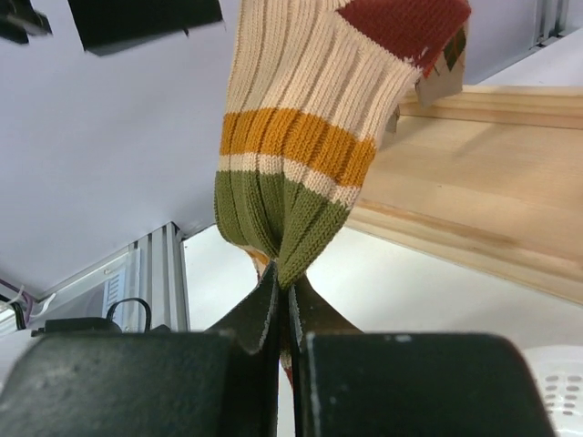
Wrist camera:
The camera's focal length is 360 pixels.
<question>Is the sock at (291, 137) nearer than 230 millimetres to the camera or not? Yes or no?</question>
<answer>yes</answer>
<question>What distance separates the sock at (291, 137) from the spot at (455, 177)? A rough figure will do.</question>
<answer>382 millimetres</answer>
<question>Is the camera more than 170 millimetres away from the spot at (282, 243)? Yes or no?</question>
<answer>no</answer>
